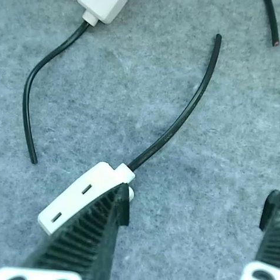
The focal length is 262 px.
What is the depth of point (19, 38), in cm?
21.6
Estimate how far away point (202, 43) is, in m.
0.20
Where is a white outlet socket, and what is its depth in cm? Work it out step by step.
Position in the image: (83, 198)
Opposite edges: (38, 222), (125, 165)
Span in the image = √((125 − 38)² + (222 − 165)²) = 104 px
Actual span ≈ 5.8 cm
Depth = focal length × actual span / span in the image = 262 × 5.8 / 104 = 14.6 cm
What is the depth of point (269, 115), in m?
0.18
